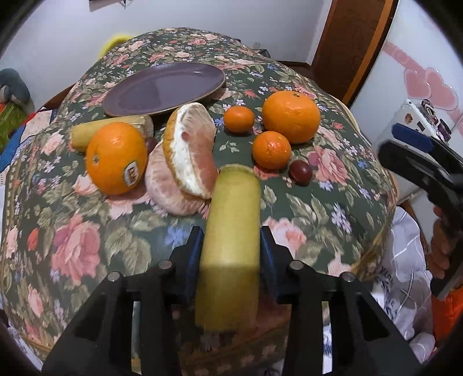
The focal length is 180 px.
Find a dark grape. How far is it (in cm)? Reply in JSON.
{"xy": [301, 171], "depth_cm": 14.9}
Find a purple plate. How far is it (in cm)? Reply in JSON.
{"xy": [162, 87], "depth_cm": 23.4}
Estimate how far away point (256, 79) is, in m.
0.27
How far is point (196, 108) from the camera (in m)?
0.17
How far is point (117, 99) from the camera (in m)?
0.21
